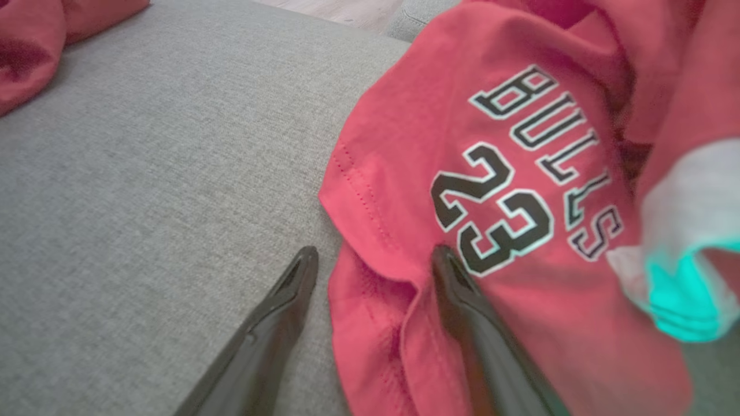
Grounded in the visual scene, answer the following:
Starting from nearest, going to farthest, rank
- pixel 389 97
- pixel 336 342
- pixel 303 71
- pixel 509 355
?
pixel 509 355, pixel 336 342, pixel 389 97, pixel 303 71

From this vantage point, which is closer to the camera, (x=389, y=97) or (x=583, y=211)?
(x=583, y=211)

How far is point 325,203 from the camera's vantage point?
0.350 ft

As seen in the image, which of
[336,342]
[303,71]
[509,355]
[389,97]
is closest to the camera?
[509,355]

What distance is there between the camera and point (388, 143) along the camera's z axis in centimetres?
10.9

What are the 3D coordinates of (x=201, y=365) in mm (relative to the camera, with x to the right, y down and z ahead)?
(-48, 38, 80)

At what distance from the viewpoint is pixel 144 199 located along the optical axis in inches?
4.19

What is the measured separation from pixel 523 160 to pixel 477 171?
13 mm

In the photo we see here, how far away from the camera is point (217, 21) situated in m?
0.21

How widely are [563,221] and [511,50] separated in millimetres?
54

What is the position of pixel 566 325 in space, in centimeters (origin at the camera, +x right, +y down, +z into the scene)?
(5.1, 2.4, 7.3)

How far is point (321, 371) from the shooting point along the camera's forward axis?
8.1 centimetres

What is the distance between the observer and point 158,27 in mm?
191

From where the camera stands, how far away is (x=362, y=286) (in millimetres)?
92

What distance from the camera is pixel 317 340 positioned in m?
0.09

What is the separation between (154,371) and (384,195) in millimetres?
90

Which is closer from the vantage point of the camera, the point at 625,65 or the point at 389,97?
the point at 625,65

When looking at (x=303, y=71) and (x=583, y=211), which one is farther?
(x=303, y=71)

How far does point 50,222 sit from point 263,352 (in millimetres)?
103

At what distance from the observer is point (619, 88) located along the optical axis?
0.264ft

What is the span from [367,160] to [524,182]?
5.5 cm

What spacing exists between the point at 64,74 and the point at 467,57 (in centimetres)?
21.4

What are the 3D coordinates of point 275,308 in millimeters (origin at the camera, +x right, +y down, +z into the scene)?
(-26, 21, 77)
